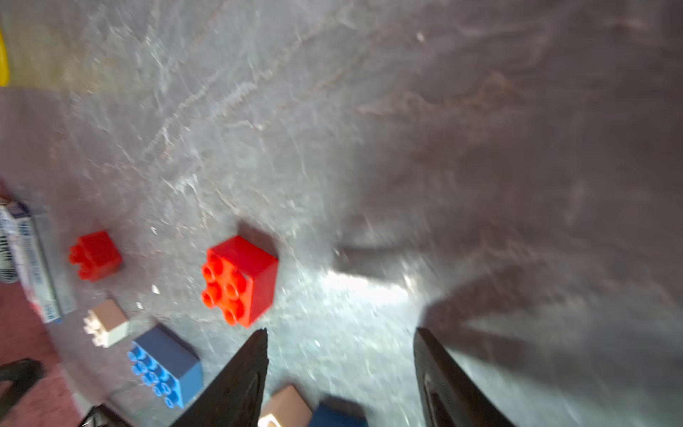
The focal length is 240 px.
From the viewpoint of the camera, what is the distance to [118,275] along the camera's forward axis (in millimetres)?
238

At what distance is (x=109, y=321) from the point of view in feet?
0.81

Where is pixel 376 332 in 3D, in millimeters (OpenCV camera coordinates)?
(18, 53, 111)

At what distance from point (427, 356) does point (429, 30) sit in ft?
0.33

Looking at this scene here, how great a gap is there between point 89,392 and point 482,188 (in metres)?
0.72

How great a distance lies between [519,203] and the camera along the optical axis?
74 millimetres

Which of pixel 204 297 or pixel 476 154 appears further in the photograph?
pixel 204 297

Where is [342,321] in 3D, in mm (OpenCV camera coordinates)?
(2, 52, 119)

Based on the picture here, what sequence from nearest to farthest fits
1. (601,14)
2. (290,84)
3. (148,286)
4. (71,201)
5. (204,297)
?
(601,14) → (290,84) → (204,297) → (148,286) → (71,201)

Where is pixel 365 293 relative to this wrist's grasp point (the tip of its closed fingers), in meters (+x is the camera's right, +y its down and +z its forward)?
(0.012, -0.015, 0.013)

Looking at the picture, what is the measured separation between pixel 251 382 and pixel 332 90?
99 millimetres

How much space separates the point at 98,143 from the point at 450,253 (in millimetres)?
256

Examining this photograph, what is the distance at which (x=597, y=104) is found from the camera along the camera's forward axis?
0.200 feet

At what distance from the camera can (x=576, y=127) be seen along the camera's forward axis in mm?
64

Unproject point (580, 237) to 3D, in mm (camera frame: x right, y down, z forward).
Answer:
(70, 8, 69)

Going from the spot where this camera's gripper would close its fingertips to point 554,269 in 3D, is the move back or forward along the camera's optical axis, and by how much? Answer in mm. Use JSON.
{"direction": "back", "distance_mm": 21}

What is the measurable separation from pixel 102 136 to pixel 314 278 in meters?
0.20

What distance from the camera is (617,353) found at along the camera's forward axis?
0.236 feet

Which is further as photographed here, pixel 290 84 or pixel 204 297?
pixel 204 297

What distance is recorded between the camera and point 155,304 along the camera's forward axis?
21.4cm

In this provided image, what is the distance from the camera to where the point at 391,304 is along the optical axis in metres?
0.10

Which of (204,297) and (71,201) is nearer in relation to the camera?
(204,297)

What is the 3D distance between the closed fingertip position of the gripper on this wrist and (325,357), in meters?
0.04

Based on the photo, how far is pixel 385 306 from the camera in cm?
10.5

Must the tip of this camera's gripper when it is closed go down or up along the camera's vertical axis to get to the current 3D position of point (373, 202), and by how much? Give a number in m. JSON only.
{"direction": "up", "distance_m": 0.053}

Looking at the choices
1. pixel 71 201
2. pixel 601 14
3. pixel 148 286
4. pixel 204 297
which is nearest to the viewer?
pixel 601 14

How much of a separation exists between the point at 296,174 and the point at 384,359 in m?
0.09
